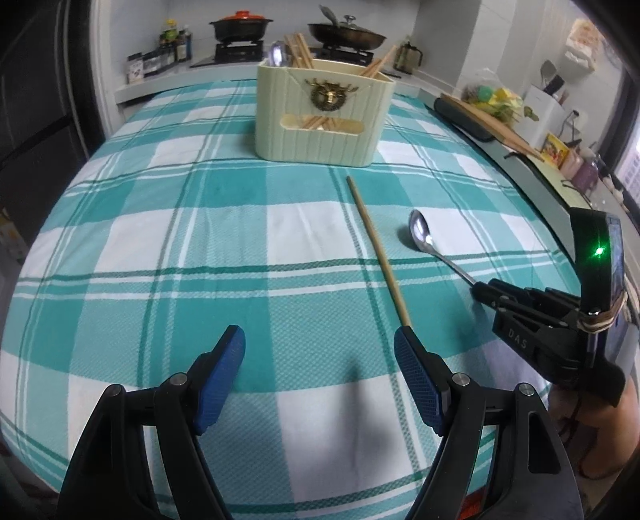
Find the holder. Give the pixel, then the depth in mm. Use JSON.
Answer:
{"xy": [324, 119], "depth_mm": 246}

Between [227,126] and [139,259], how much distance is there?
27.8 cm

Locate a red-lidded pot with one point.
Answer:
(236, 26)

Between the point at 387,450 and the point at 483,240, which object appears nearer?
the point at 387,450

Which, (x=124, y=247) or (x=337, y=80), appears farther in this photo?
(x=337, y=80)

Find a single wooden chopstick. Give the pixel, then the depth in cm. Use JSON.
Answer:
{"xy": [378, 251], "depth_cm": 21.3}

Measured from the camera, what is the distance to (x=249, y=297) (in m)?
0.174

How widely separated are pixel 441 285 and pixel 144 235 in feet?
0.926

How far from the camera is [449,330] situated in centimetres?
17.7

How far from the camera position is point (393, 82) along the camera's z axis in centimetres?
22.1

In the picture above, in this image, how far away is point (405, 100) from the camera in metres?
0.631

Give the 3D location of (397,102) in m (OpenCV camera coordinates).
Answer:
(0.238, -0.484, 0.592)

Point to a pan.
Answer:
(345, 36)

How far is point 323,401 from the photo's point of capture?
0.447ft

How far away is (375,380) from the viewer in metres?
0.148

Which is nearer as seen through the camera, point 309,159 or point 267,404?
point 267,404

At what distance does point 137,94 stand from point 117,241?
0.674 meters

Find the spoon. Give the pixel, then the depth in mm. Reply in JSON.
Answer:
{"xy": [419, 234], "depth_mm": 223}

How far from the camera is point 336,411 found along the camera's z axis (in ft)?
0.436

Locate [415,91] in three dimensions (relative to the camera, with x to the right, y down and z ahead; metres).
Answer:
(0.329, -0.589, 0.637)

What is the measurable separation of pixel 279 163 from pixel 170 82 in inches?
23.63

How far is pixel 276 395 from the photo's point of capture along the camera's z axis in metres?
0.135
